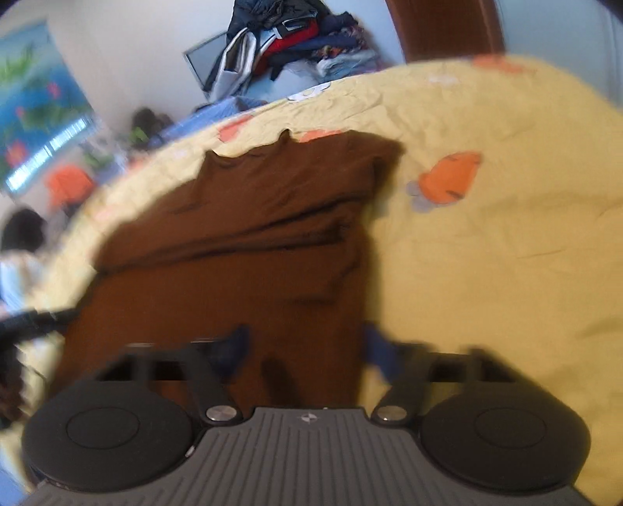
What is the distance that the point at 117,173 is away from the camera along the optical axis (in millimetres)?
847

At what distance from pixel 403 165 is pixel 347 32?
1984mm

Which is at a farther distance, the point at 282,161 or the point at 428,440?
the point at 282,161

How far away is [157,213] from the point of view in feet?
1.321

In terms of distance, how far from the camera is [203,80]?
2.166 m

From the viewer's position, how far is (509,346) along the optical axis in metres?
0.117

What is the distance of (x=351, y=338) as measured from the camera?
0.156m

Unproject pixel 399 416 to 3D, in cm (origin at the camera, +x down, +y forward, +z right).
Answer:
(3.5, 5.6, 2.0)

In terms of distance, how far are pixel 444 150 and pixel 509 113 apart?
128mm

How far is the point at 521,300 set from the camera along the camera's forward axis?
129mm

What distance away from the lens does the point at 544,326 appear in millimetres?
113

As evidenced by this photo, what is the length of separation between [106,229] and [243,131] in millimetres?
357

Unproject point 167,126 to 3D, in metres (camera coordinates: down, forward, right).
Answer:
(-1.362, 2.473, -1.436)

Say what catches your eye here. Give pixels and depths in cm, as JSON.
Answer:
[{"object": "bedspread", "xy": [506, 253], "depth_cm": 15.1}]

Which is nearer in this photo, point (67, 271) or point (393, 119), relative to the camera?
point (393, 119)

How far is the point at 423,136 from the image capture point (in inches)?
10.92

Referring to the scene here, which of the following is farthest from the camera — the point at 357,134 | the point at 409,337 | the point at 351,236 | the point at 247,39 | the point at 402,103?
the point at 247,39

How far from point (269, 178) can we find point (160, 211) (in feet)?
0.680
